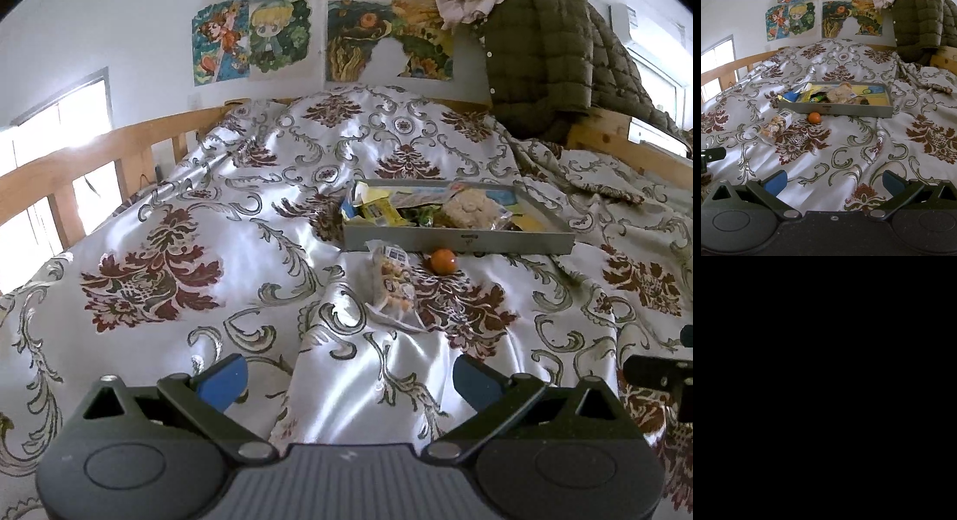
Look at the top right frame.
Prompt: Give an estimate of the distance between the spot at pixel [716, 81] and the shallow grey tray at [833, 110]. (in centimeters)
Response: 65.4 centimeters

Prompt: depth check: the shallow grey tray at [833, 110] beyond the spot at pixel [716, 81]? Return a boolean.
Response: false

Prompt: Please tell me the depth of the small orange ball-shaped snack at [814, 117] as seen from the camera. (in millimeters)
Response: 412 millimeters

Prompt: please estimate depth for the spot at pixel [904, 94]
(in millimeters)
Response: 484 millimeters

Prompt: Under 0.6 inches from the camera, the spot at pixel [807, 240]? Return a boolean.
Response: false

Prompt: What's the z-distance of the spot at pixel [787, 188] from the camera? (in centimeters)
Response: 21.8 centimeters

